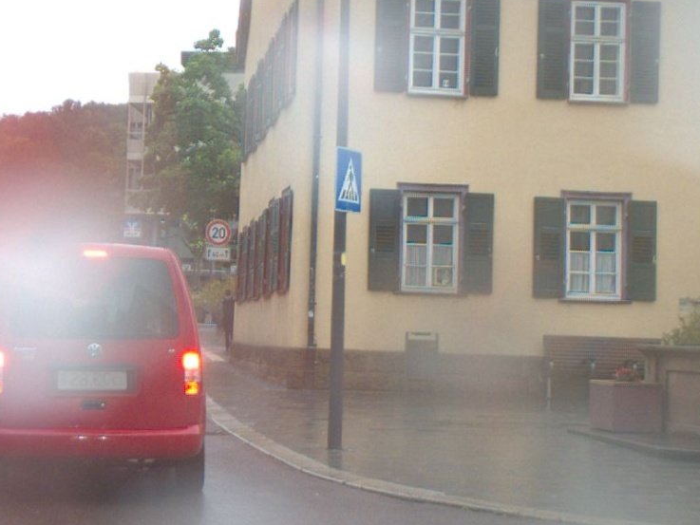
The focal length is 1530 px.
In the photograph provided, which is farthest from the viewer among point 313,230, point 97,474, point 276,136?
point 276,136

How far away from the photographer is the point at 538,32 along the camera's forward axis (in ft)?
82.7

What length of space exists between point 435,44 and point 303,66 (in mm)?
2153

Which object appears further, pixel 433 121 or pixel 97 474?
pixel 433 121

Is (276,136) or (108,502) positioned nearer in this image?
(108,502)

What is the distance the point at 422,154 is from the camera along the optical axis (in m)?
24.8

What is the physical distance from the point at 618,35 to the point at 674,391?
976 cm

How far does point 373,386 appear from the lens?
2442 centimetres

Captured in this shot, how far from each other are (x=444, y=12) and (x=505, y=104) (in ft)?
15.7

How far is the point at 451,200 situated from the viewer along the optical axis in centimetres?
2510

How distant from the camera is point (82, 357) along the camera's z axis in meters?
10.9

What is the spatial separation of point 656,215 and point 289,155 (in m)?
6.16

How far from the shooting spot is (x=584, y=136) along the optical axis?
25.3 m

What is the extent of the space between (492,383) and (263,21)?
1116 centimetres

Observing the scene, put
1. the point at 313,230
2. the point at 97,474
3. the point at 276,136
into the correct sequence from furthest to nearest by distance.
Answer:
1. the point at 276,136
2. the point at 313,230
3. the point at 97,474

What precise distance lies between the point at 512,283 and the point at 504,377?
1.44 metres

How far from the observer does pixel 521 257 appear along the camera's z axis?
82.0 feet

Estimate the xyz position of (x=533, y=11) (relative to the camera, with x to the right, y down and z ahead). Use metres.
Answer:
(2.94, -3.86, 25.20)

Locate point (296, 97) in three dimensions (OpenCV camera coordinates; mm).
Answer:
(-890, -2609, 25451)

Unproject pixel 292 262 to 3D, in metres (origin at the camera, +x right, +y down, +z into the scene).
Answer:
(-0.95, 0.00, 25.28)

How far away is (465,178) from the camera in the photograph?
24.9m

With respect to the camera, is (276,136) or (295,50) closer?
(295,50)

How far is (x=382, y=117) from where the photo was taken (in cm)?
2476
